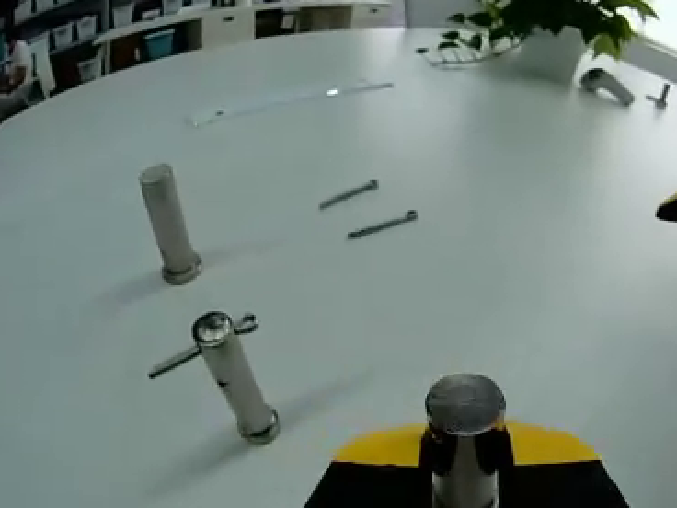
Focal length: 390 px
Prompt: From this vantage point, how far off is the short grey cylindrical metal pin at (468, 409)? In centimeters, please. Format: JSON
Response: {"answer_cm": 8.8}

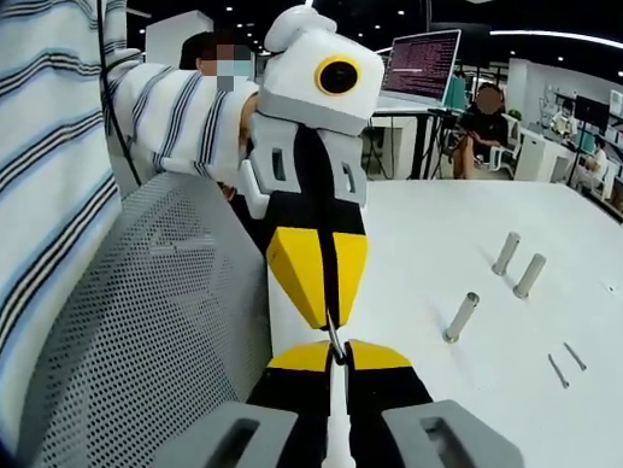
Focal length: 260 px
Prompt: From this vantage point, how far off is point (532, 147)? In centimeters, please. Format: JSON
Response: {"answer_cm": 218.1}

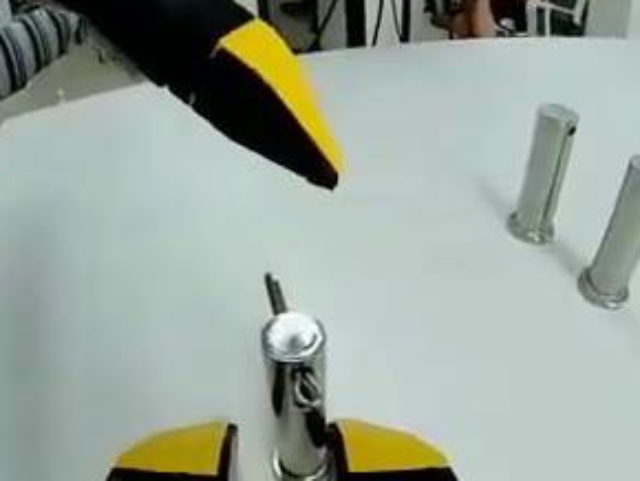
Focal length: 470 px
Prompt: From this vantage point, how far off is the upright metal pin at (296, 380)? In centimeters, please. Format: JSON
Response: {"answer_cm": 9.1}

